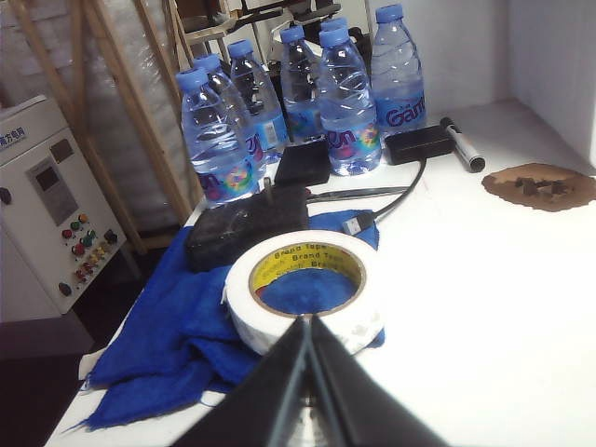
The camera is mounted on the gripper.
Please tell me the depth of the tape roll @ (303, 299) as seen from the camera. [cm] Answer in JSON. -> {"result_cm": 31.2}
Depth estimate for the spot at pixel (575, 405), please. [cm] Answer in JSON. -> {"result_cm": 23.5}
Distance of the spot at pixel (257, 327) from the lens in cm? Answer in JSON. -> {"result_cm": 27.4}
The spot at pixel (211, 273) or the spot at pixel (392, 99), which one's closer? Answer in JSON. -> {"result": "spot at pixel (211, 273)"}
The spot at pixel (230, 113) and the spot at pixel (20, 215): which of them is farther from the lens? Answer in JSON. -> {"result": "spot at pixel (20, 215)"}
